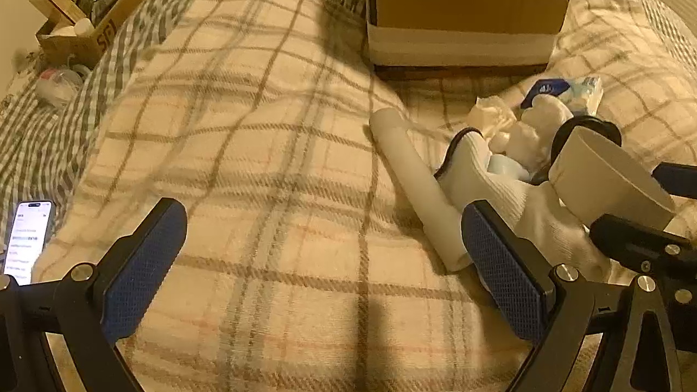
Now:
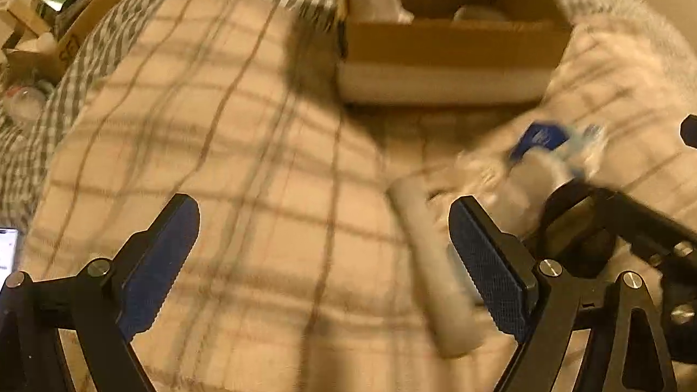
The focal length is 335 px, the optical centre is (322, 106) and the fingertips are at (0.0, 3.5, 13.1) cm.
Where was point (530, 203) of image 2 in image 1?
[540, 138]
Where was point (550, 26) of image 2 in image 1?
out of view
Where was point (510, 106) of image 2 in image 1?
[518, 70]
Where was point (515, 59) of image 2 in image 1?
[521, 24]
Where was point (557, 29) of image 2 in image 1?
out of view
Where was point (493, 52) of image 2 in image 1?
[500, 17]
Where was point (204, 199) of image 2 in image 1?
[264, 128]
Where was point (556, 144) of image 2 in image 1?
[559, 92]
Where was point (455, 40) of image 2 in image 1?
[467, 5]
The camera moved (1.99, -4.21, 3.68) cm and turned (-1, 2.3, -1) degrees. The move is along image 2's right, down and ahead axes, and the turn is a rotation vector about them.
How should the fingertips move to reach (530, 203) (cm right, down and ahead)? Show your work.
Match in image 1: (540, 138)
Lens distortion: too large to triangulate
Depth by eye: about 17.6 cm
Right of the camera: about 13.2 cm
Down from the camera: about 6.2 cm
From the fingertips = (right, down, depth) - fingertips = (13.2, 6.2, 17.6) - (0.0, 3.5, 13.1) = (13.2, 2.7, 4.5) cm
Between the fingers? no
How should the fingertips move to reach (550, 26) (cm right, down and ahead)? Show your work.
Match in image 1: out of view, so can't triangulate
Depth by eye: about 22.6 cm
Right of the camera: about 19.0 cm
Down from the camera: about -6.6 cm
From the fingertips = (right, down, depth) - fingertips = (19.0, -6.6, 22.6) - (0.0, 3.5, 13.1) = (19.0, -10.1, 9.5) cm
Between the fingers? no
